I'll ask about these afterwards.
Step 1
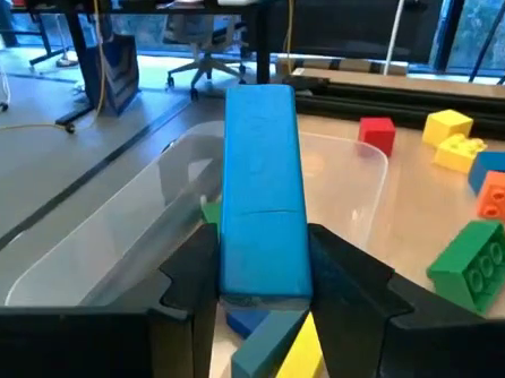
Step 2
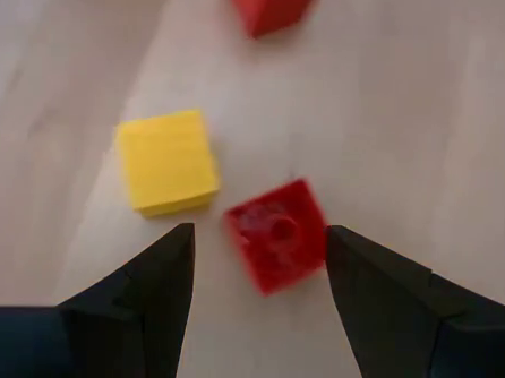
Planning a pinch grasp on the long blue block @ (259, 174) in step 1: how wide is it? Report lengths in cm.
2.3

